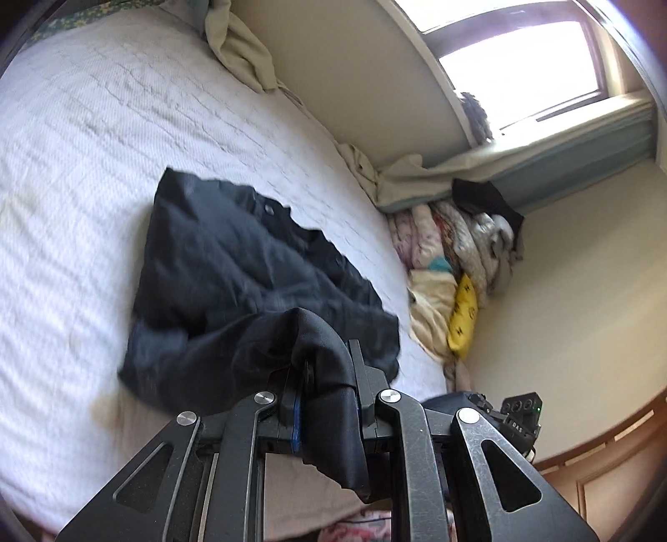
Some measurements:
Input: How far does the camera sit from the spot at (310,482)? (Unit: inches) Just the number.
Output: 10.8
Input: Give the depth of the spot at (141,119) relative to the camera. (Unit: inches) Just the number.
Output: 10.7
Input: camera to the spot at (267,404) distance pls
(Unit: inches) Just the number.
Output: 2.9
Input: Give the range difference of the spot at (409,123) relative to the spot at (126,316). (Unit: inches) Just the number.
Output: 26.0
Input: Which one is less deep in the scene, the spot at (250,101) or the spot at (488,217)?
Output: spot at (250,101)
Input: So how far is the spot at (141,119) from the spot at (488,217)? (Unit: inches) Just the number.
Output: 42.5
